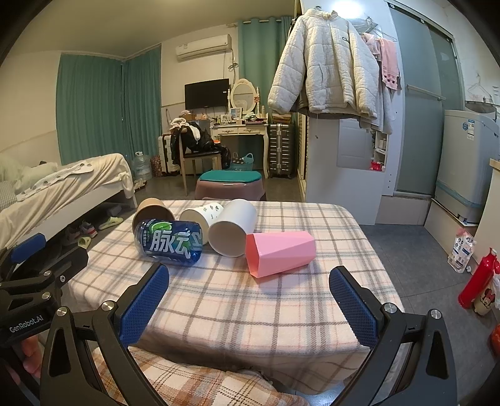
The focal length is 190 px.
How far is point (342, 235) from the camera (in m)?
0.36
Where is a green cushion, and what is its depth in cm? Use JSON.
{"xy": [237, 176], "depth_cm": 92.4}
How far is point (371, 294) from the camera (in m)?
0.07
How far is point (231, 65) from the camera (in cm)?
226.3
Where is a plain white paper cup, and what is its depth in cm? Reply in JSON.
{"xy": [237, 221], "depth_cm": 29.9}
